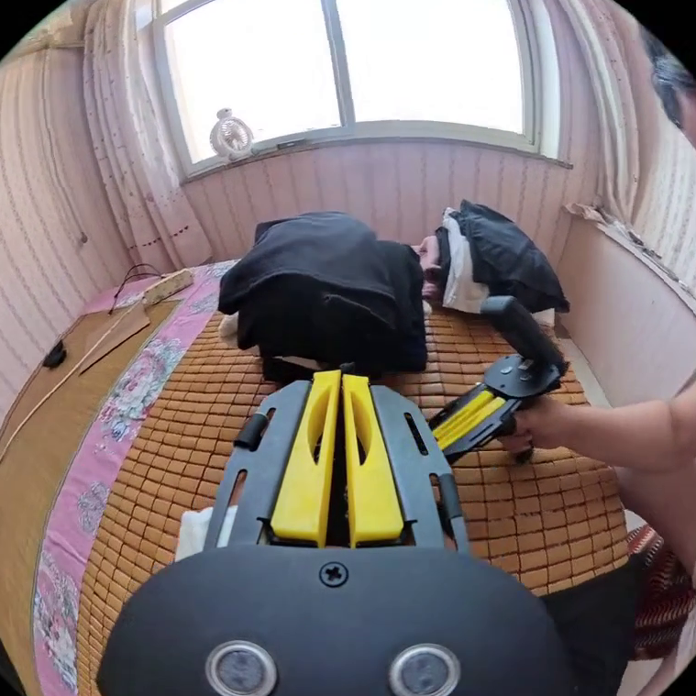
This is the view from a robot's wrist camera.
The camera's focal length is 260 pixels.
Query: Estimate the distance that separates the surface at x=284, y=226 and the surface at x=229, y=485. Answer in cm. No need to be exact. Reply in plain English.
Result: My estimate is 38 centimeters.
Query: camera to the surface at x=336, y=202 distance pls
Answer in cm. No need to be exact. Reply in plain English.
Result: About 116 centimeters from the camera.
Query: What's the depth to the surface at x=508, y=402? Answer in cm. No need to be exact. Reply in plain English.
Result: 22 centimeters from the camera.
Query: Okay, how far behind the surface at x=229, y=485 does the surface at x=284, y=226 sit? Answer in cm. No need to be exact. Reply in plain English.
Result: Close to 30 centimeters.
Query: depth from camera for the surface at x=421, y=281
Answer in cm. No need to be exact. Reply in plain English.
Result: Somewhere near 36 centimeters.
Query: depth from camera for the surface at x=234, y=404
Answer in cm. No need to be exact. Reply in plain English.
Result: Around 43 centimeters.
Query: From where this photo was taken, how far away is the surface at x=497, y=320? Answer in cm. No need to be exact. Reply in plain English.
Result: Roughly 22 centimeters from the viewpoint.
